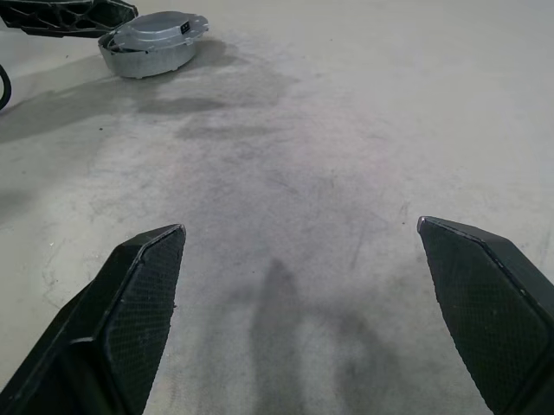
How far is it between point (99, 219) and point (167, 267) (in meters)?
0.139

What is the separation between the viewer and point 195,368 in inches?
5.52

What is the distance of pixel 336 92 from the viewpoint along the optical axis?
0.908 ft

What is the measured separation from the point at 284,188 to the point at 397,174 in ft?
0.225

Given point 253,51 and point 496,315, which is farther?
point 253,51

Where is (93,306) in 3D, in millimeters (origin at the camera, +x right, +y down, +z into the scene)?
(-32, 18, 62)

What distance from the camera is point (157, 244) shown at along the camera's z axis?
8.2 cm

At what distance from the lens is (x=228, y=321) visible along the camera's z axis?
15.3 cm

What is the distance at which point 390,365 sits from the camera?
13.3 centimetres

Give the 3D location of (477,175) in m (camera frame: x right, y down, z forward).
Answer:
(0.120, -0.019, 0.198)

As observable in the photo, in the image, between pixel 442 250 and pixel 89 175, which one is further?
pixel 89 175

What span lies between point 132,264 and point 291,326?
0.310ft

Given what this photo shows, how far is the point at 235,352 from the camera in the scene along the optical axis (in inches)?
5.66

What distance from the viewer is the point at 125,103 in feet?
0.978

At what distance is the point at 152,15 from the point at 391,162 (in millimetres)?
273

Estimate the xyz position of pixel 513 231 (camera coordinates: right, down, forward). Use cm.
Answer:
(12.2, 1.2, 17.0)

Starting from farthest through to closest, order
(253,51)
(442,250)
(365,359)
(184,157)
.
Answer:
(253,51) > (184,157) > (365,359) > (442,250)

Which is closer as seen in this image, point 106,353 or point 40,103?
point 106,353

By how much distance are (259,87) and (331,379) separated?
0.775ft

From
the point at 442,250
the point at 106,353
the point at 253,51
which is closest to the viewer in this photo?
the point at 106,353

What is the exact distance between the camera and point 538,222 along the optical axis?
172 millimetres

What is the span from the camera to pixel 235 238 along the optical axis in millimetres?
184

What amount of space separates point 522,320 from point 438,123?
20.4cm
